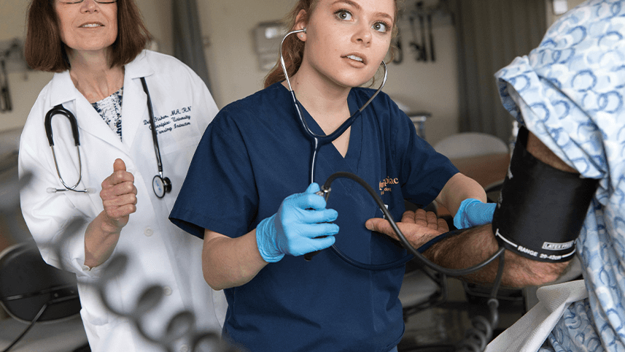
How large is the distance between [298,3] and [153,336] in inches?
28.1

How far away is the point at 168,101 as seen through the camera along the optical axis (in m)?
1.45

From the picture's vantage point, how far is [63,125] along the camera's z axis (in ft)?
4.54

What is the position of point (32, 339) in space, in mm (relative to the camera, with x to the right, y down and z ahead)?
(-922, 536, 2061)

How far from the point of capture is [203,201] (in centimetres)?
103

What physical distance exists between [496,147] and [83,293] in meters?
2.54

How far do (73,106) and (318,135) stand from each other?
62 centimetres

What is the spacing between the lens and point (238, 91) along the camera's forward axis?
5668mm

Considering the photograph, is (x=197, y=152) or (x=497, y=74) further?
(x=197, y=152)

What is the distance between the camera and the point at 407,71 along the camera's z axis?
565cm

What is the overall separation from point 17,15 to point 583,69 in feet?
18.8

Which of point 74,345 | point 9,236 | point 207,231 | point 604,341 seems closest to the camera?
point 604,341

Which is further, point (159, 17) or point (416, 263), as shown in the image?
point (159, 17)

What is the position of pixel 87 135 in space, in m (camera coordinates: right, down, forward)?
(-0.50, -0.09, 1.39)

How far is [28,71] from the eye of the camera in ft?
18.5

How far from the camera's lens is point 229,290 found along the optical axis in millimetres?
1157

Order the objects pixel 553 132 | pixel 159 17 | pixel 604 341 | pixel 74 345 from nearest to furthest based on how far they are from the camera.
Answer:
pixel 553 132, pixel 604 341, pixel 74 345, pixel 159 17

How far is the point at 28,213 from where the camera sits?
53.5 inches

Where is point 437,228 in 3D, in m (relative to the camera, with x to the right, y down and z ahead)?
(0.22, 0.09, 1.11)

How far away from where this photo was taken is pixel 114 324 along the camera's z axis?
145 cm

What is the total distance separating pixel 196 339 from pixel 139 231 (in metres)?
0.71

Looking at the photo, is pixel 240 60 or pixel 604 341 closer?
pixel 604 341

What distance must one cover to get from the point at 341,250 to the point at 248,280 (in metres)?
0.18
